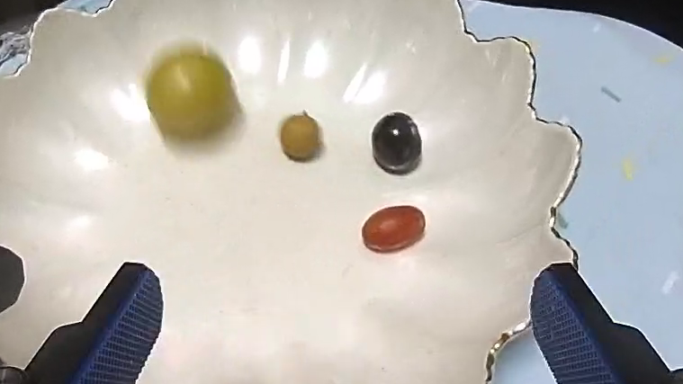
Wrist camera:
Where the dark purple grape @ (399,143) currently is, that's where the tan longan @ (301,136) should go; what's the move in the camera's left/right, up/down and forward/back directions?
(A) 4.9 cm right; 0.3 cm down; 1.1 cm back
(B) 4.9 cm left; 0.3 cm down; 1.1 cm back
(A)
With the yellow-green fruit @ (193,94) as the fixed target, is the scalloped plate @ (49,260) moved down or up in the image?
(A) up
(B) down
(A)
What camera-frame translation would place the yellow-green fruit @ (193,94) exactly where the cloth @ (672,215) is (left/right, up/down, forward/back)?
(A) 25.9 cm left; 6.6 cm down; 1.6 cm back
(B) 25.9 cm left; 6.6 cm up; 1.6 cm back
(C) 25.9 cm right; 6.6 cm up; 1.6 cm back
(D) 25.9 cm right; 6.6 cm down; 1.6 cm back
(D)
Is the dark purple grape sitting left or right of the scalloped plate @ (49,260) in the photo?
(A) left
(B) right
(B)
